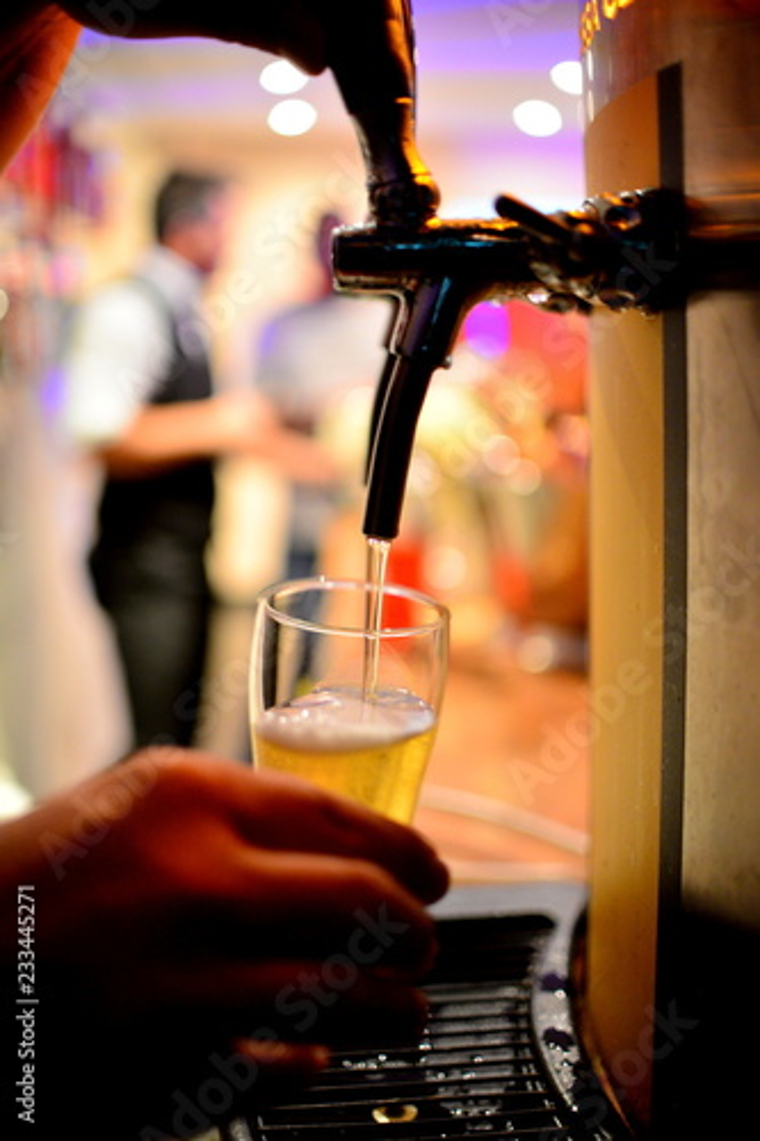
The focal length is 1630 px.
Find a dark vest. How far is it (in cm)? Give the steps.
Pixel: (165, 498)
Opposite edges: (149, 578), (188, 320)
Size in pixels = √((188 − 149)² + (578 − 320)²) = 261 px
True size ≈ 49.3 cm
Depth = focal length × true size ÷ size in pixels = 1630 × 49.3 ÷ 261 = 307.9 cm
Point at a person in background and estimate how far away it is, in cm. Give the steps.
Pixel: (165, 450)
Opposite edges: (156, 742), (174, 172)
Size in pixels = √((174 − 156)² + (742 − 172)²) = 570 px
True size ≈ 107.7 cm
Depth = focal length × true size ÷ size in pixels = 1630 × 107.7 ÷ 570 = 308.0 cm
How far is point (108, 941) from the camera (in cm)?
81.6
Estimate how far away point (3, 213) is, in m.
2.994
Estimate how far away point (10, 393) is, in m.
3.167
